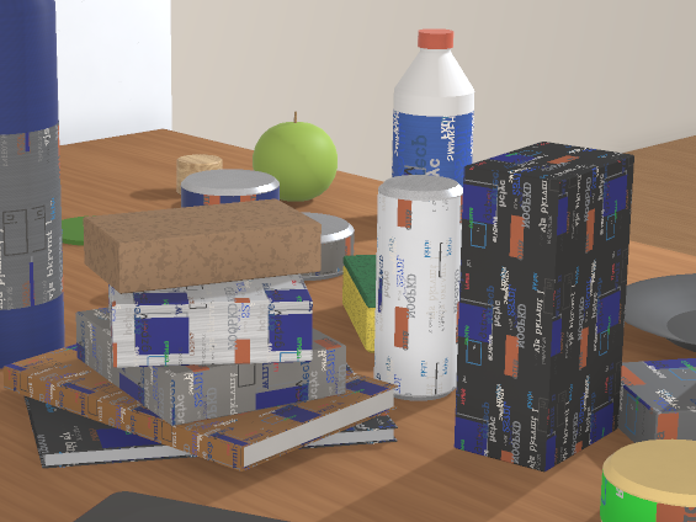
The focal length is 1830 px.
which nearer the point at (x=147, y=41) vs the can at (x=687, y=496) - The can at (x=687, y=496).
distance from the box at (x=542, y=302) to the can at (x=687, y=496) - 5.8 inches.
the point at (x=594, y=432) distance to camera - 42.2 inches.
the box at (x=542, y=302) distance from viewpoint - 39.6 inches.
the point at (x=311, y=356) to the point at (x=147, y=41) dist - 37.1 inches.
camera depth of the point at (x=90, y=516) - 36.9 inches.
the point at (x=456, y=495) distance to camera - 39.2 inches.
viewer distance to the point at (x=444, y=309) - 44.3 inches.
